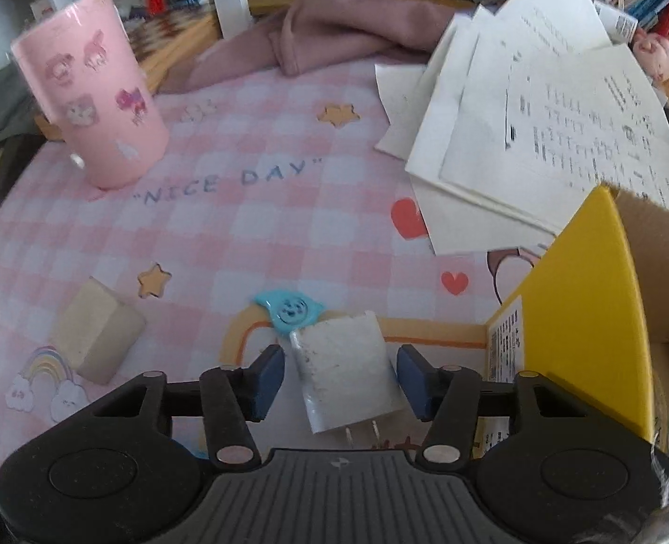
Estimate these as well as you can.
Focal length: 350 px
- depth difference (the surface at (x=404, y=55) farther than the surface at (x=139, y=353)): 5.3 inches
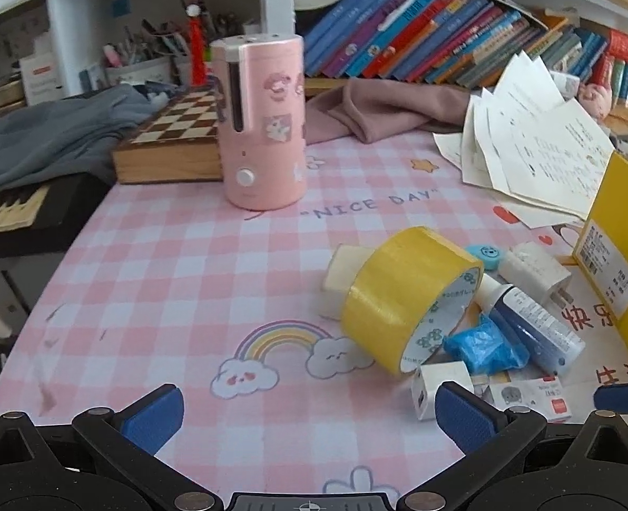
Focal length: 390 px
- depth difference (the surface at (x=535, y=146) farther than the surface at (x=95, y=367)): 10.6 inches
